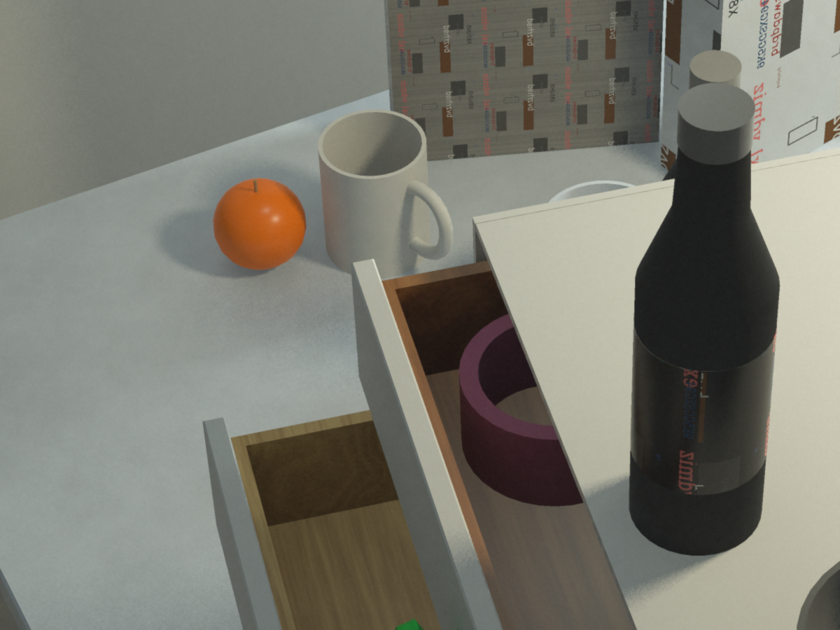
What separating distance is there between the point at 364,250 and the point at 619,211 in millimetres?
516

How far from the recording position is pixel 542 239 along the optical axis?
4.314 feet

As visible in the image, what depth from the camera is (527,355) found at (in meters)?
1.26

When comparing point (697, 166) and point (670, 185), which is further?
point (670, 185)

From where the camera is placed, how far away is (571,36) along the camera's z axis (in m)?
1.86

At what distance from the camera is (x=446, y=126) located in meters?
1.91

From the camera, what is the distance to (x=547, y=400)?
1233 mm

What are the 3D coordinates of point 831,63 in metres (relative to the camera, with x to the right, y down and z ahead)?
(0.296, -0.181, 1.878)

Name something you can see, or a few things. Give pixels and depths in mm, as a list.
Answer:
- mug [381, 201]: 1793 mm

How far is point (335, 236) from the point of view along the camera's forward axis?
183.2 centimetres

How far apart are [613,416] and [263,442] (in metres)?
0.23

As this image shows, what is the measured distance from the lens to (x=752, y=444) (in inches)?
44.15

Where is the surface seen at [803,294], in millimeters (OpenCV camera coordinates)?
(188, -10, 1279)

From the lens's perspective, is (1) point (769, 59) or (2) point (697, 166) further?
(1) point (769, 59)

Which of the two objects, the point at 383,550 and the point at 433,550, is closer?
the point at 433,550

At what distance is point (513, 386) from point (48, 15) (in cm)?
87.6

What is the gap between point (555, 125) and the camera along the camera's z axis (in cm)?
191.9

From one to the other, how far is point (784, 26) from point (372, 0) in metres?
0.53
